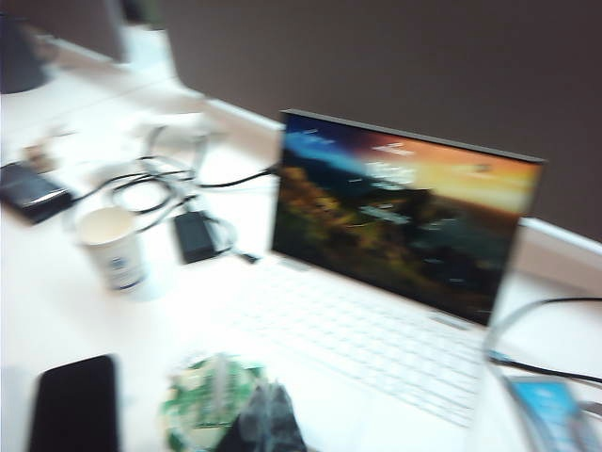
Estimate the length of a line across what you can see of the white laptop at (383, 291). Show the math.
Physical size ≈ 28.5 cm
Endpoints: (264, 258), (487, 321)
Size in pixels = √((487 − 264)² + (321 − 258)²) = 232 px
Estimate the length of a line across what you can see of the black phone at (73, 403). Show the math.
Physical size ≈ 8.0 cm
Endpoints: (36, 403), (116, 403)
Size in pixels = 116 − 36 = 80 px
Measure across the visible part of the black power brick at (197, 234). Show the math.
Physical size ≈ 4.3 cm
Endpoints: (178, 240), (209, 232)
Size in pixels = √((209 − 178)² + (240 − 232)²) = 32 px
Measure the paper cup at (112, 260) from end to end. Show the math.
Physical size ≈ 10.3 cm
Endpoints: (102, 208), (118, 289)
Size in pixels = √((118 − 102)² + (289 − 208)²) = 83 px
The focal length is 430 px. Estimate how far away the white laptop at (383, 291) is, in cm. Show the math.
Depth = focal length × physical size / size in pixels = 430 × 28.5 / 232 = 52.8 cm
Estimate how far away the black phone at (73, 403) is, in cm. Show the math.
Depth = focal length × physical size / size in pixels = 430 × 8.0 / 80 = 43.0 cm
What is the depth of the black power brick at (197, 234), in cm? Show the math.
Depth = focal length × physical size / size in pixels = 430 × 4.3 / 32 = 57.8 cm
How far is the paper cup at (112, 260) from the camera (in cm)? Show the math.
Depth = focal length × physical size / size in pixels = 430 × 10.3 / 83 = 53.4 cm
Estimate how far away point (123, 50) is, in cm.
114.8
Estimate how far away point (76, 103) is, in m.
1.02
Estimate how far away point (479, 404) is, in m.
0.42
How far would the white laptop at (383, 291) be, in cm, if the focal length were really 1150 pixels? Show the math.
Depth = focal length × physical size / size in pixels = 1150 × 28.5 / 232 = 141.3 cm
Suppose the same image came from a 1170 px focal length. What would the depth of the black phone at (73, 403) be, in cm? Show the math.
Depth = focal length × physical size / size in pixels = 1170 × 8.0 / 80 = 117.0 cm
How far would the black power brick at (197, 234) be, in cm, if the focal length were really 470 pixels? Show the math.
Depth = focal length × physical size / size in pixels = 470 × 4.3 / 32 = 63.2 cm
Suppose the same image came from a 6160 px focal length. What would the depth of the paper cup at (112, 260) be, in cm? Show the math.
Depth = focal length × physical size / size in pixels = 6160 × 10.3 / 83 = 764.4 cm
